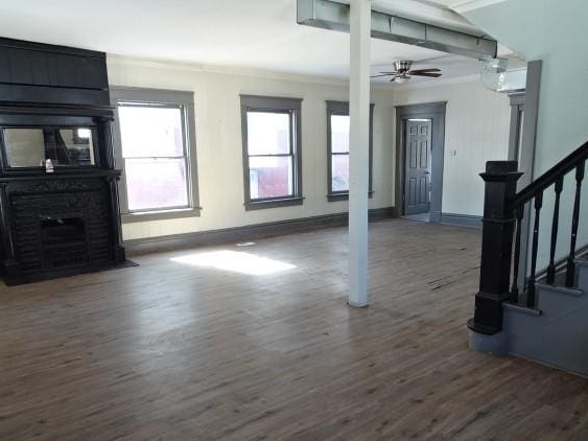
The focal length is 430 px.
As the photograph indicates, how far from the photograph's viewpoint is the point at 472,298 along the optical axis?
4.10 meters

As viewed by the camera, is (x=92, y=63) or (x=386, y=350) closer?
(x=386, y=350)

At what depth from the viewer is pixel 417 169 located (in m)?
9.27

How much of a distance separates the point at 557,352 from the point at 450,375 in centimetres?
70

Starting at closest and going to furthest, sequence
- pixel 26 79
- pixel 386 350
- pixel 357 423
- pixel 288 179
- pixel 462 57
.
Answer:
pixel 357 423 → pixel 386 350 → pixel 26 79 → pixel 462 57 → pixel 288 179

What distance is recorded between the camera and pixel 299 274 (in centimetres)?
501

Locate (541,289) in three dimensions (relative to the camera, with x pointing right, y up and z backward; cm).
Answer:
(155, -43, -270)

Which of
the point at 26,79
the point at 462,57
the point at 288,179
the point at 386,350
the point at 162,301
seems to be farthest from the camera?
the point at 288,179

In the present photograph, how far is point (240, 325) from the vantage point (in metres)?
3.54

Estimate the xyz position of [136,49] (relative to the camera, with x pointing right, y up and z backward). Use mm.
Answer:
(-1960, 2122, -5344)

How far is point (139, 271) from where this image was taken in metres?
5.27

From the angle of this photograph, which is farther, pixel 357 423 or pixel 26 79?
pixel 26 79

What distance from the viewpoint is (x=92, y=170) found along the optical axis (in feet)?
17.5

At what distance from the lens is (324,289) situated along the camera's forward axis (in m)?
4.42

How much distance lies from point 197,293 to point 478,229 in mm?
5456

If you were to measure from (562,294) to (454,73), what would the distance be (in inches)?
228

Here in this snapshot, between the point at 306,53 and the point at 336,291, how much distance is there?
127 inches

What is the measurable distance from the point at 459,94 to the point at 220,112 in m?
4.44

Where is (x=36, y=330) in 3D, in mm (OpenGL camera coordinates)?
(-2106, -900, -3505)

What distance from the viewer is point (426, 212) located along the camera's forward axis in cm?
964

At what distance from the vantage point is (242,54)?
578 centimetres

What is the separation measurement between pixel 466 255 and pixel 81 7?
204 inches

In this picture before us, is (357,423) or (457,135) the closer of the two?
(357,423)
